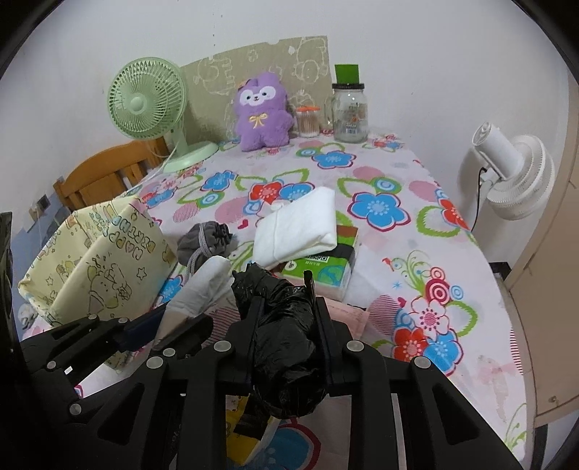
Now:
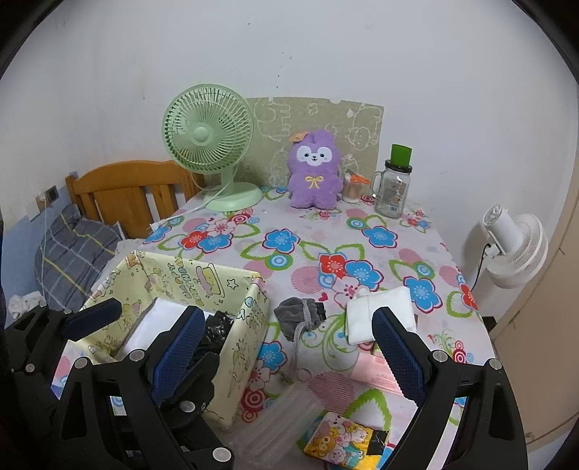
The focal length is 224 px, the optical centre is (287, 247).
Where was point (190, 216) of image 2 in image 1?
[147, 182]
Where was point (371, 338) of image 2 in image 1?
[274, 258]
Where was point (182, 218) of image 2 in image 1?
[141, 186]
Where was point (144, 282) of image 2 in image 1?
[84, 240]
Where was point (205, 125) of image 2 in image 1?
[138, 95]
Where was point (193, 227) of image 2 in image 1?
[147, 191]
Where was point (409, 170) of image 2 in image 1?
[361, 86]
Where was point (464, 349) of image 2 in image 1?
[447, 280]
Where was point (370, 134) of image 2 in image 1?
[318, 65]
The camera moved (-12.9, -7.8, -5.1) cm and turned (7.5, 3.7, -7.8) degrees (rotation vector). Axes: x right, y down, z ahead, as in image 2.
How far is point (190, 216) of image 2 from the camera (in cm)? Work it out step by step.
In image 1: (147, 182)
Lens distortion: too large to triangulate
Estimated depth: about 54.8 cm
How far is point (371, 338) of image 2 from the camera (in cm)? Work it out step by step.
In image 1: (274, 258)
Lens distortion: too large to triangulate
Estimated depth: about 24.4 cm
